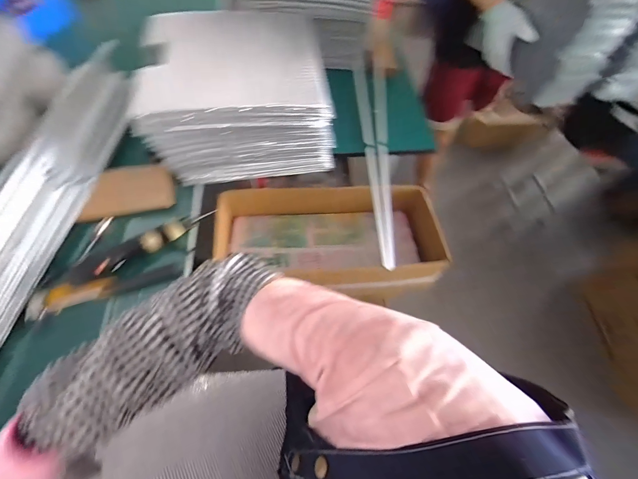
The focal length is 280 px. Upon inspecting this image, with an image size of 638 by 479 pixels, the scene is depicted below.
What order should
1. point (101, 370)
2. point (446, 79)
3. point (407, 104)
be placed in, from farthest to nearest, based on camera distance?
point (446, 79)
point (407, 104)
point (101, 370)

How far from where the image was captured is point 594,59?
1.851 feet

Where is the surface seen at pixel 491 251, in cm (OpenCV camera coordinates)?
(78.7, 5.4, 129.5)

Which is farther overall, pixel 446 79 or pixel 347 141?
pixel 446 79

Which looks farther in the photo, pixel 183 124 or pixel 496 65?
pixel 496 65

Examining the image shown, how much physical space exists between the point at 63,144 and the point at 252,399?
2.082 ft

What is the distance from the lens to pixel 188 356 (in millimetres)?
297

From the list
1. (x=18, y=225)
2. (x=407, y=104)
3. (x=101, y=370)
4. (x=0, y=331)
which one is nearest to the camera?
(x=101, y=370)

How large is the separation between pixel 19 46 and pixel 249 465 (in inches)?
37.58

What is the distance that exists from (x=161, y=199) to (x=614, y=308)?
54.11 inches

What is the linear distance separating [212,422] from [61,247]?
0.434 meters

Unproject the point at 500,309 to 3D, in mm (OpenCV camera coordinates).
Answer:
(699, 272, 1098)

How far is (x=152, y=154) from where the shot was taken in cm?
54.3

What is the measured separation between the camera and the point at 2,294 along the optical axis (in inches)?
18.59

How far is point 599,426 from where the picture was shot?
0.963 meters

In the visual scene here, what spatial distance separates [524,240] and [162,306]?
1287 millimetres

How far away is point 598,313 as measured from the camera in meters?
0.926

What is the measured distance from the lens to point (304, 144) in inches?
23.85

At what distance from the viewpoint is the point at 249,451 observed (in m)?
0.488

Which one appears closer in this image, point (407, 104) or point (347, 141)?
point (347, 141)

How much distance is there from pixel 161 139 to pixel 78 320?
1.205 ft

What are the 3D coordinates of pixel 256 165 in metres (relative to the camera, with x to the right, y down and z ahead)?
(-0.140, -0.166, 0.635)

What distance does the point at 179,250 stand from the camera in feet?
1.899
